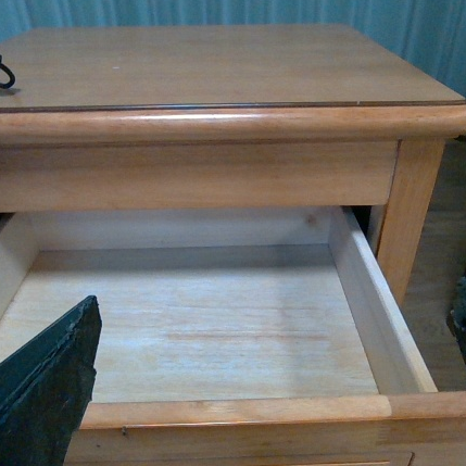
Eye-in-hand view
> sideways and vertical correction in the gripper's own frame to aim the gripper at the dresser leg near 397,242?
It's 140 millimeters to the right and 152 millimeters down in the gripper's frame.
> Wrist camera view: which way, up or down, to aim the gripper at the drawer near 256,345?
In the picture, down.
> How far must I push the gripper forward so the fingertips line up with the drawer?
That'd be 195 millimeters.
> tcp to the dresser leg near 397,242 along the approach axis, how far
250 millimeters ahead.
